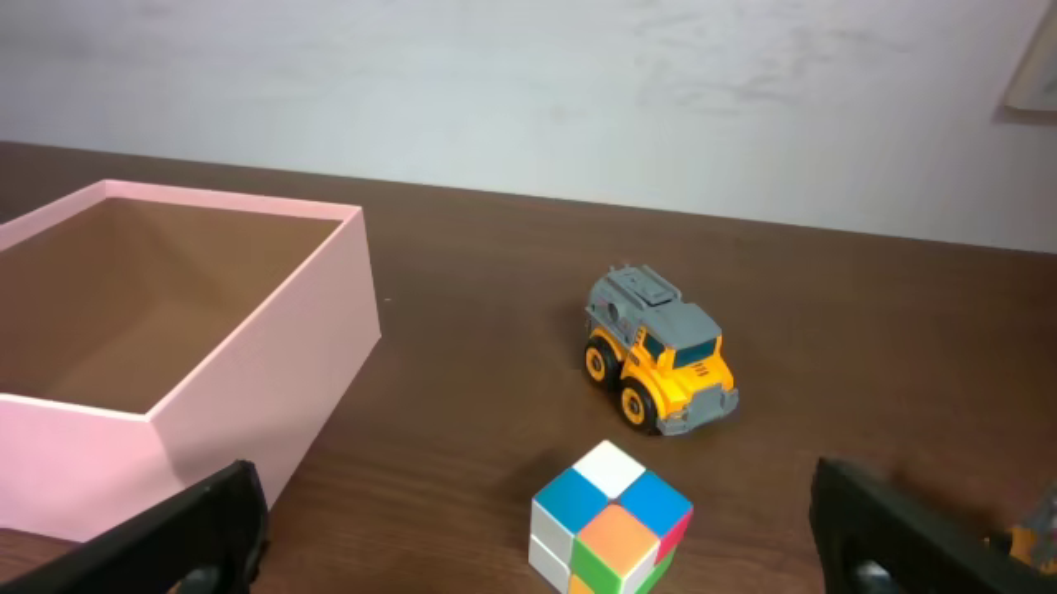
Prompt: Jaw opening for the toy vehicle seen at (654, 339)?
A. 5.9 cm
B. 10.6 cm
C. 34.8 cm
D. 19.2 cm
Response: B.

